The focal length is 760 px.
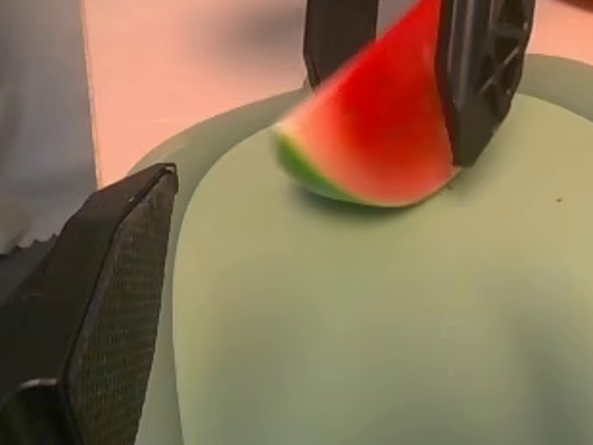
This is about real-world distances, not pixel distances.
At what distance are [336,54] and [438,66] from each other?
0.068 m

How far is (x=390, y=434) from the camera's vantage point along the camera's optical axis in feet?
0.663

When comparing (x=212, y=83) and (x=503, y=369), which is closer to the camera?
(x=503, y=369)

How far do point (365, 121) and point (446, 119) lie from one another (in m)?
0.025

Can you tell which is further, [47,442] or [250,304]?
[250,304]

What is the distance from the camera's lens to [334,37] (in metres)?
0.288

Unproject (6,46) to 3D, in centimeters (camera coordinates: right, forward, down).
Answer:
(-41.9, 108.9, -25.5)

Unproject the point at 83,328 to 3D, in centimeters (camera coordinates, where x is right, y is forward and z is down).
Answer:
(-2.4, 8.9, 1.2)

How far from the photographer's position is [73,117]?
117.6cm

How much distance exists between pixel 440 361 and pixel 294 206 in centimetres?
7.9

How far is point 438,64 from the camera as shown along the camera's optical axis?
23.1cm

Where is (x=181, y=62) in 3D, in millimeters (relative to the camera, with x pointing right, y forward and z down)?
(-52, 342, -73)

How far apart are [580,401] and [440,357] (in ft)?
0.127

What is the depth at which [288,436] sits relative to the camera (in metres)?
0.205

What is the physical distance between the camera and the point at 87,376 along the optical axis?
88 mm

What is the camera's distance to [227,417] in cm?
21.1

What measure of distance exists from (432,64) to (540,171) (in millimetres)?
60

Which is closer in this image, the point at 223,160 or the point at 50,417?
the point at 50,417

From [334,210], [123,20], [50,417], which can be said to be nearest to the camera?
[50,417]

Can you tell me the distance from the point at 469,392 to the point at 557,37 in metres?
0.191

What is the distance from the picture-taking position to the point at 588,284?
22.8 cm

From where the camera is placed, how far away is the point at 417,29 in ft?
0.766

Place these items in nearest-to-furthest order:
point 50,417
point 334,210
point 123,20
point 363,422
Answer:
1. point 50,417
2. point 363,422
3. point 334,210
4. point 123,20
